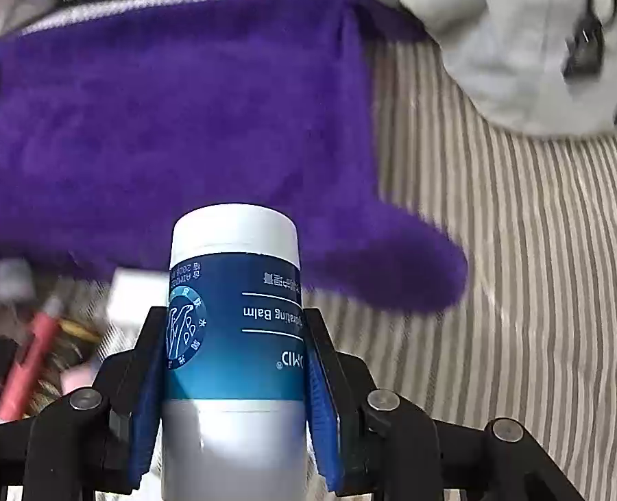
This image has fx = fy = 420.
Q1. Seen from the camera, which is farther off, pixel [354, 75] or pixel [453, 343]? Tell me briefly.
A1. When pixel [354, 75] and pixel [453, 343] are compared by camera distance, the farther is pixel [354, 75].

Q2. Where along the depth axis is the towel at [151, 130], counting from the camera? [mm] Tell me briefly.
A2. The depth of the towel at [151, 130] is 250mm.

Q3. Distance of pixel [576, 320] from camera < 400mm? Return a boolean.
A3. true

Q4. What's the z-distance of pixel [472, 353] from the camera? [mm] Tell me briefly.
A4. Looking through the camera, pixel [472, 353] is about 187mm away.

